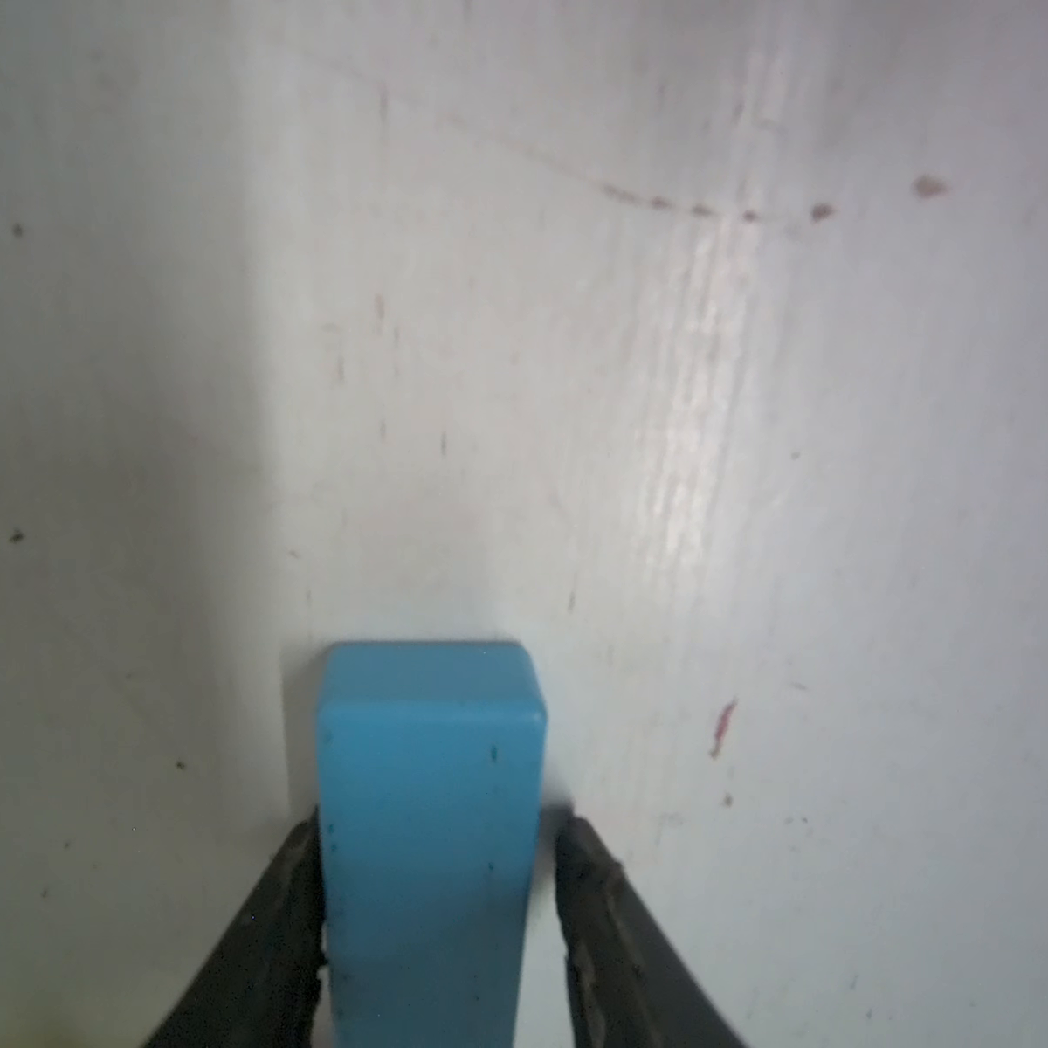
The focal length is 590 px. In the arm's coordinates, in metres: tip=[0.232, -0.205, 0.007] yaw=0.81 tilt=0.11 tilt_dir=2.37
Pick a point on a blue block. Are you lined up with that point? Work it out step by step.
Blue block: pixel (430, 798)
Going straight down, the gripper lands at: (444, 849)
Gap right in the image ≈ -0.002 m
Gap up in the image ≈ 0.023 m
Image right, in the arm's axes = (cos(yaw), sin(yaw)) = (cos(0.81), sin(0.81)) = (0.689, 0.724)
Image up, in the arm's axes = (-sin(yaw), cos(yaw)) = (-0.724, 0.689)
Move = gap right × image right + gap up × image up = -0.002 × (0.689, 0.724) + 0.023 × (-0.724, 0.689) = (-0.018, 0.014) m
Target = tip + move = (0.232, -0.205) + (-0.018, 0.014) = (0.214, -0.191) m
Length of the move = √((-0.018)² + 0.014²) = 0.023 m
Lined up (within 0.02 m)? 0.023 ≥ 0.02, so no
